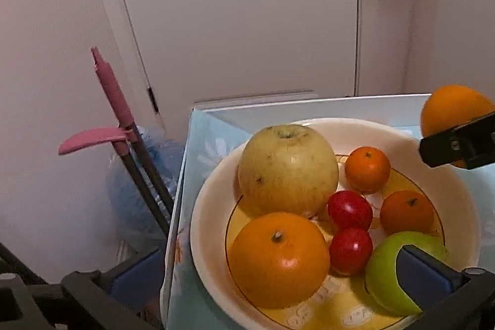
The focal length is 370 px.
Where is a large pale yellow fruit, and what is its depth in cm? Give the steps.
Location: (289, 170)
Edge pixels: (239, 165), (338, 174)
Apparent size = √((338 − 239)² + (174 − 165)²) = 99 px
Real size ≈ 7.0 cm
Distance from the camera = focal length × real size ÷ apparent size = 370 × 7.0 ÷ 99 = 26.2 cm
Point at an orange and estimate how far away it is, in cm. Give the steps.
Location: (278, 257)
Edge pixels: (235, 281), (324, 237)
Apparent size = √((324 − 235)² + (281 − 237)²) = 99 px
Real size ≈ 6.0 cm
Distance from the camera = focal length × real size ÷ apparent size = 370 × 6.0 ÷ 99 = 22.4 cm
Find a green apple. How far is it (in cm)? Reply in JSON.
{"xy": [382, 285], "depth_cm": 20.1}
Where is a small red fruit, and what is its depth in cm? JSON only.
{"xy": [352, 247], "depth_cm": 22.8}
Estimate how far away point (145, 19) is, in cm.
109.9
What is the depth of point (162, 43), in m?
1.17
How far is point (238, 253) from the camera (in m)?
0.21
